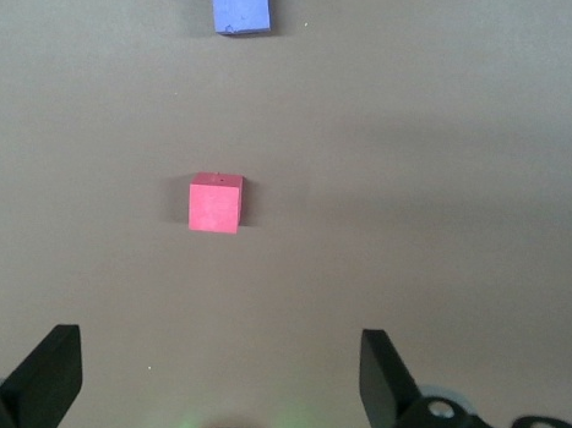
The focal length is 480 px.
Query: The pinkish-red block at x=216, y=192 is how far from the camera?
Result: approximately 0.57 metres
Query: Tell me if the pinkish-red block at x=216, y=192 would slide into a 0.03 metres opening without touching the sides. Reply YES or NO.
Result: NO
